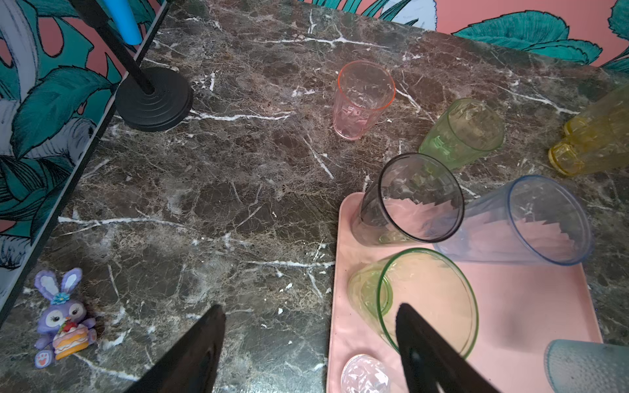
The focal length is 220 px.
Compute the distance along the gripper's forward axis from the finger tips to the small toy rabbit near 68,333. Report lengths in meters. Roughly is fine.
0.09
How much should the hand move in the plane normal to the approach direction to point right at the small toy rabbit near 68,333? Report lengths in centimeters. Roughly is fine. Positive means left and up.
25, -14
